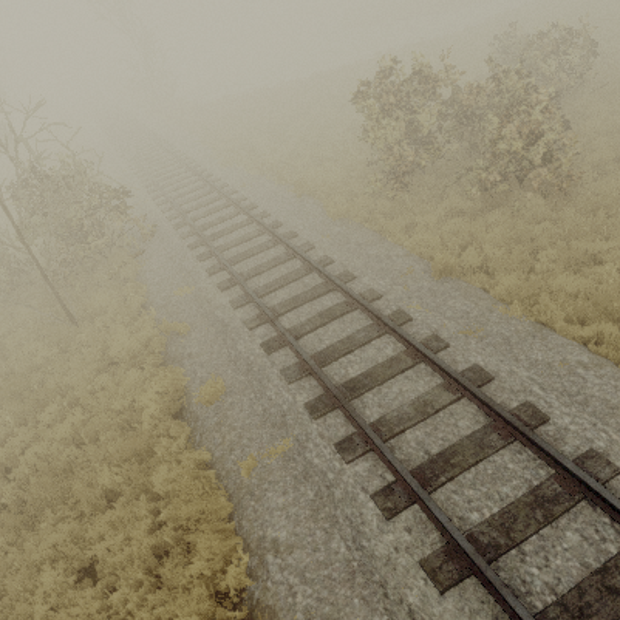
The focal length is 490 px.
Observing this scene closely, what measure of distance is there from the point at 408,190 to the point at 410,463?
9.42 metres

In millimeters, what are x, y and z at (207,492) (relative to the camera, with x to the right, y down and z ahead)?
(-1486, 2682, 7072)

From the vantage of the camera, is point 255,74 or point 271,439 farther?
point 255,74

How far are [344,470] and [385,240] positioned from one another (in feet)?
22.6

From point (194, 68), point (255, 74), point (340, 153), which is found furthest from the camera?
point (194, 68)

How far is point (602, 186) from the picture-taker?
10877 millimetres

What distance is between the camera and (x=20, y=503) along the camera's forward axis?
8.53 meters

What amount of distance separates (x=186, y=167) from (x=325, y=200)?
30.7 ft

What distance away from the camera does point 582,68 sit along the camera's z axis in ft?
55.4

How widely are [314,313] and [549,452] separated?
5.27m

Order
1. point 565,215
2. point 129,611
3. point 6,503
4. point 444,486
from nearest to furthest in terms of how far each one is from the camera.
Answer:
point 444,486
point 129,611
point 6,503
point 565,215

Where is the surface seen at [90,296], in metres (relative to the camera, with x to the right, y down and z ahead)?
(-6.37, -0.35, 14.72)

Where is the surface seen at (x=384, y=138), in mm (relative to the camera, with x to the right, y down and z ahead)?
(1918, -4328, 13036)

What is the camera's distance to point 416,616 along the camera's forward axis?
471 cm

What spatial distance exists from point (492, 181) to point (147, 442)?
392 inches

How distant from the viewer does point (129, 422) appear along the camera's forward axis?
9.41 meters

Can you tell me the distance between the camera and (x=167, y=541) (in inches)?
269

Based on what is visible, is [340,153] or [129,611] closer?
[129,611]

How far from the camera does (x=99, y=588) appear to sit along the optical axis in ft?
21.5

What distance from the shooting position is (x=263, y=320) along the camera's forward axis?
9.95 m

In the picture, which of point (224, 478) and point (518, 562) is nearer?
point (518, 562)

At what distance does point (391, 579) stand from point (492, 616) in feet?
3.50

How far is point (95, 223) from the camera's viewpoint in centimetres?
1555
